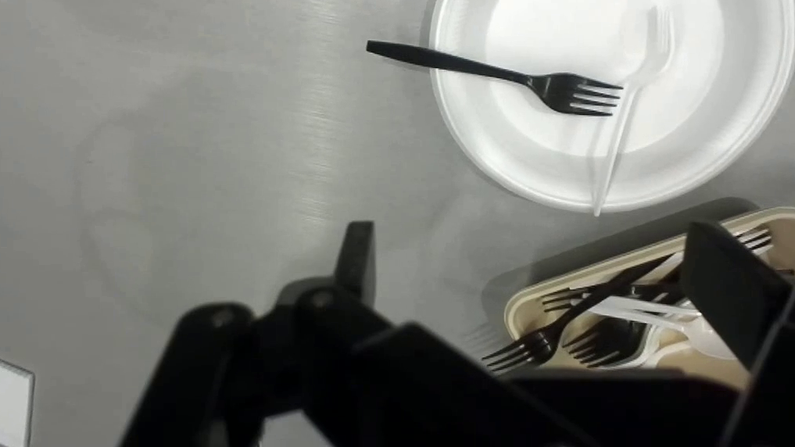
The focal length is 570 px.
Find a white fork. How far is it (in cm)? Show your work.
Position in the image: (658, 18)
Endpoints: (594, 215), (668, 10)
Apparent size = √((668 - 594)² + (215 - 10)²) = 218 px
Physical size ≈ 14.7 cm
Depth = focal length × physical size / apparent size = 570 × 14.7 / 218 = 38.4 cm
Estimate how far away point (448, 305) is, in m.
0.50
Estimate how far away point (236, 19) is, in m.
0.43
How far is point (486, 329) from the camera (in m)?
0.50
